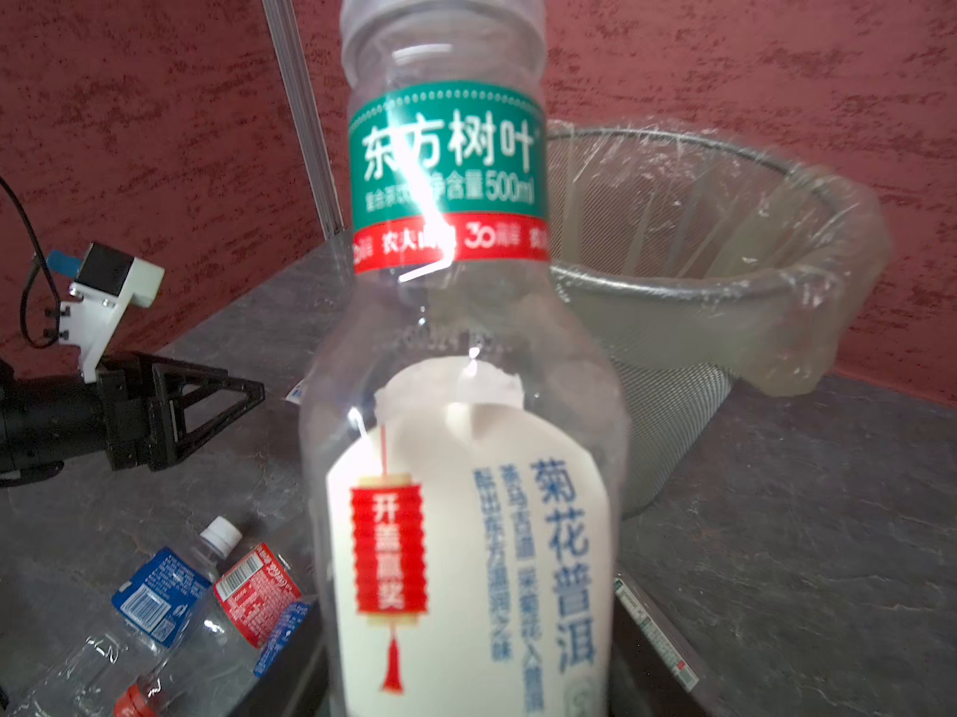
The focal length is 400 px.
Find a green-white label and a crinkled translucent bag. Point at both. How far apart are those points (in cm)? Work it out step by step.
Green-white label: at (445, 143), depth ≈ 6.8 cm
Crinkled translucent bag: at (721, 252), depth ≈ 35.7 cm
Difference in the image plane ≈ 23.8 cm
Depth difference = 35.7 − 6.8 = 28.9 cm
Distance = √(difference in the image plane² + depth difference²) = √(23.8² + 28.9²) = 37.4 cm
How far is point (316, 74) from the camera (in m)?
0.726
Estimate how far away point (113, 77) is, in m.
0.529
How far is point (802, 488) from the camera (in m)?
0.423
